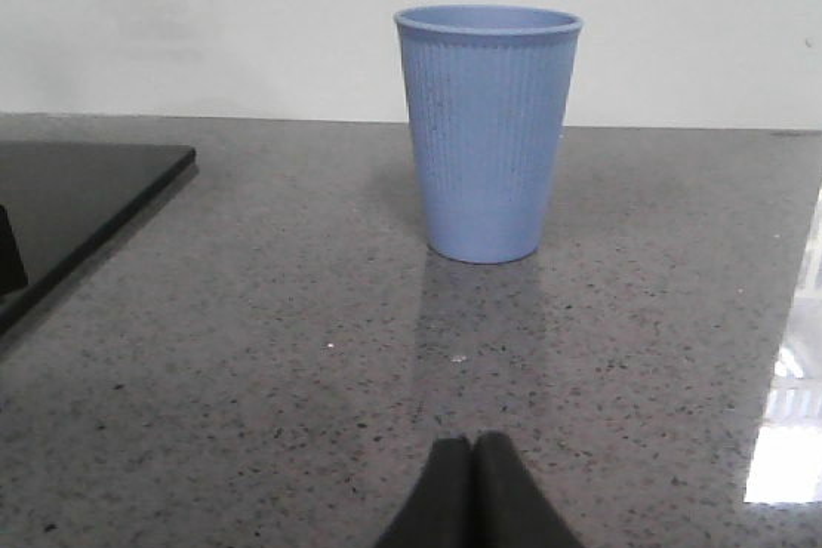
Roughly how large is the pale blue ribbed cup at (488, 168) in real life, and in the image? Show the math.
True size: about 12.1 cm
Endpoints: (488, 6), (488, 264)
Size in the image = 264 - 6 = 258 px
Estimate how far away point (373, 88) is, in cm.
54.6
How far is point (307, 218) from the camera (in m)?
0.388
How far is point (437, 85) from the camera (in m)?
0.293
